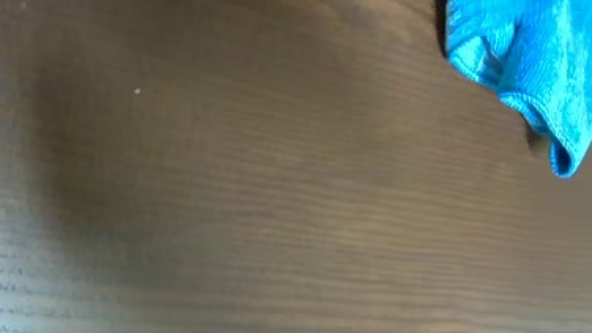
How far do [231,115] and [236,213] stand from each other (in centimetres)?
4.3

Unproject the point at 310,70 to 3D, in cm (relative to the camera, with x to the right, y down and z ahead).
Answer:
(0.7, -4.5, 24.5)

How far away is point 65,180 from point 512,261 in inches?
9.84

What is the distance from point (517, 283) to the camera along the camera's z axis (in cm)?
30.7

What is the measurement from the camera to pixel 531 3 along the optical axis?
0.294 m

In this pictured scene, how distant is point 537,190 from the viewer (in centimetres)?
31.5

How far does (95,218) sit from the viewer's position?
0.204 m

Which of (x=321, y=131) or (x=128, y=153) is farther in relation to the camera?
(x=321, y=131)

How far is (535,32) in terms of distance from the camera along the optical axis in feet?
0.957

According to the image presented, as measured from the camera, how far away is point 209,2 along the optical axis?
224 millimetres

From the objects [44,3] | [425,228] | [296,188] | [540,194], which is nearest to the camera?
[44,3]

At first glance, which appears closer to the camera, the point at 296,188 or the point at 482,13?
the point at 296,188

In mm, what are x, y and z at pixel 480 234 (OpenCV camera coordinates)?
(109, 40, 294)

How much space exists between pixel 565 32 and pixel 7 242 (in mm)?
307

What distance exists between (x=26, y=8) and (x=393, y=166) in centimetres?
17.5

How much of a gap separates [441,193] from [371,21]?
100mm

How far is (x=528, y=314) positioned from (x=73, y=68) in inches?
11.34

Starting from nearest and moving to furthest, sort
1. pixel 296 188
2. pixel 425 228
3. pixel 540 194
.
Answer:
pixel 296 188
pixel 425 228
pixel 540 194

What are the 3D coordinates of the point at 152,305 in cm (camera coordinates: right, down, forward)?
(-5.9, 5.8, 21.3)

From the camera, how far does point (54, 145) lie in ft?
0.650

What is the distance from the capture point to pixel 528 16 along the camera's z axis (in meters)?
0.293

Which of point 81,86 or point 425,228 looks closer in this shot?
point 81,86

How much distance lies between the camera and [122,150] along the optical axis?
209mm
